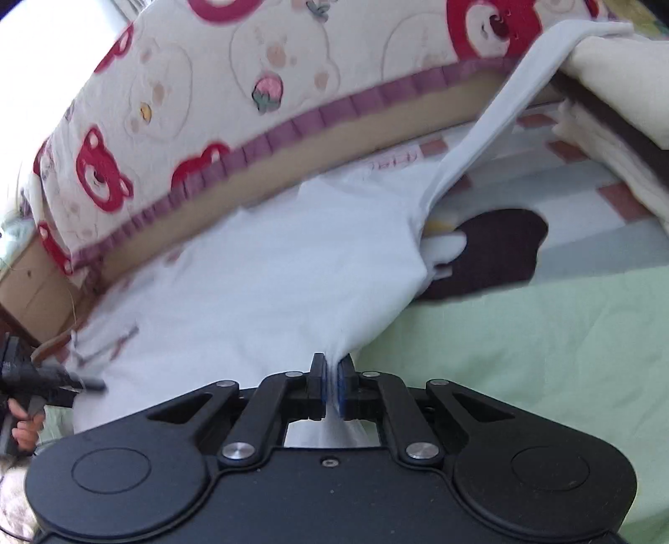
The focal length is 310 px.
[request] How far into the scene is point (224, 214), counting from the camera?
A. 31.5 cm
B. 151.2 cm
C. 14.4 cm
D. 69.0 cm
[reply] D. 69.0 cm
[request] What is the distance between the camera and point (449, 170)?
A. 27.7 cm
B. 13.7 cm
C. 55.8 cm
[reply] A. 27.7 cm
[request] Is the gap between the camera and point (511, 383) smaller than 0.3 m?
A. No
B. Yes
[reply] B. Yes
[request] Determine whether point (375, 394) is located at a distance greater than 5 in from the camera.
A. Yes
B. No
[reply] B. No
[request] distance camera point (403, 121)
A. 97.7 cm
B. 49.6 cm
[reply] B. 49.6 cm
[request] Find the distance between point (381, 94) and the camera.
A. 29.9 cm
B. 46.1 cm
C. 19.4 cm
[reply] B. 46.1 cm
